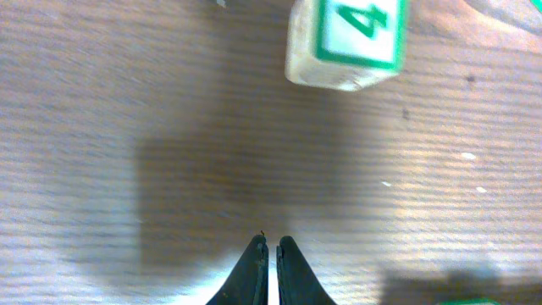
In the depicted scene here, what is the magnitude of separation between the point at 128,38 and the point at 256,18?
48mm

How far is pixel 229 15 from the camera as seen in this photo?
105mm

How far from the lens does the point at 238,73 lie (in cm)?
10.6

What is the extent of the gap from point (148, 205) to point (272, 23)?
0.084 m

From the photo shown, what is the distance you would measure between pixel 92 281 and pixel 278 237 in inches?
2.73

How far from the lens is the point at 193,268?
105 millimetres

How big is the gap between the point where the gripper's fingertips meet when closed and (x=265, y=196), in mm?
22

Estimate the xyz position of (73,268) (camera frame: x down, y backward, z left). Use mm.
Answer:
(41, -97, 71)

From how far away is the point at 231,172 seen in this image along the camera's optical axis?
0.107m

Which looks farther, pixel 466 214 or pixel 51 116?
pixel 466 214

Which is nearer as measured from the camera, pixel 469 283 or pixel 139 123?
pixel 139 123

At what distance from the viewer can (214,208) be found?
106 mm

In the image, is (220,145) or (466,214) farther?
(466,214)

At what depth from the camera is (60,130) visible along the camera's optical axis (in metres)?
0.095

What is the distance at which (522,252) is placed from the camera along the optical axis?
136 mm

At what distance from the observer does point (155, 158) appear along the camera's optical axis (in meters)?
0.101

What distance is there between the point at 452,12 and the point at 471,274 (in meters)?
0.123

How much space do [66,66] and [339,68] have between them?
3.67 inches

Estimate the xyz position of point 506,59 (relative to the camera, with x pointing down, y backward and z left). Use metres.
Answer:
(-0.045, -0.131, -0.113)

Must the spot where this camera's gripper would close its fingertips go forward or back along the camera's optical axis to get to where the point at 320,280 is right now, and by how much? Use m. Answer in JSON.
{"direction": "forward", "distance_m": 0.020}

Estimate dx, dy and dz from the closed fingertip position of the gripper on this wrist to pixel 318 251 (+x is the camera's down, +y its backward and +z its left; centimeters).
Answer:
(0.7, -1.9, -2.0)

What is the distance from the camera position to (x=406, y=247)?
123mm

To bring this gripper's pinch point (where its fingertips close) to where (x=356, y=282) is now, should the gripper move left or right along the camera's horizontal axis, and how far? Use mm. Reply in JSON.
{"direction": "right", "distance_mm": 37}

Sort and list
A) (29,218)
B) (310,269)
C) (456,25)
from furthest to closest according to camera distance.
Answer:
(456,25) → (29,218) → (310,269)

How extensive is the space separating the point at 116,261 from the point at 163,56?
77 mm

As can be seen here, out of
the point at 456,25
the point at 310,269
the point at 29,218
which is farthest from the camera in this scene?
the point at 456,25

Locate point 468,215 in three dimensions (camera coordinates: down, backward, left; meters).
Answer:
(0.030, -0.129, -0.093)
